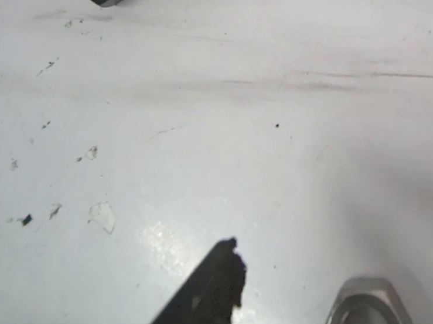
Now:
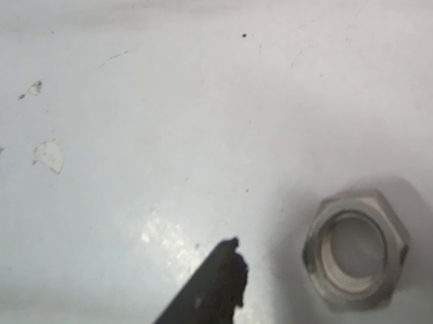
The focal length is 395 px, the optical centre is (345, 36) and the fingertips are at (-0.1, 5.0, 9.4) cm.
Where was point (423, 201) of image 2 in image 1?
[425, 293]
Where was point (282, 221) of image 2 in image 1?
[305, 297]
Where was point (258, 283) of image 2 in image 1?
out of view
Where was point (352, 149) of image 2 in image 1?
[367, 240]
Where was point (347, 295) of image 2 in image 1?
out of view
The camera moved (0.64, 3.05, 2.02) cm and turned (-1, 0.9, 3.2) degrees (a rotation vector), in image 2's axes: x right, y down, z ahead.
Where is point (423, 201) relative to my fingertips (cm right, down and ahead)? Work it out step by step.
In image 1: (425, 293)
Lens distortion: small, but non-square pixels can throw off triangulation
Depth ≈ 10.4 cm
Right of the camera ≈ 2.1 cm
Down from the camera ≈ 4.1 cm
From the fingertips = (right, down, depth) − fingertips = (2.1, 4.1, 10.4) − (-0.1, 5.0, 9.4) = (2.2, -0.9, 1.0) cm
Between the fingers? maybe
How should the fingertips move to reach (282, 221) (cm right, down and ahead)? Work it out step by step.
In image 1: (305, 297)
Lens distortion: small, but non-square pixels can throw off triangulation
Depth ≈ 11.0 cm
Right of the camera ≈ -1.8 cm
Down from the camera ≈ 4.8 cm
From the fingertips = (right, down, depth) − fingertips = (-1.8, 4.8, 11.0) − (-0.1, 5.0, 9.4) = (-1.7, -0.2, 1.6) cm
Between the fingers? no
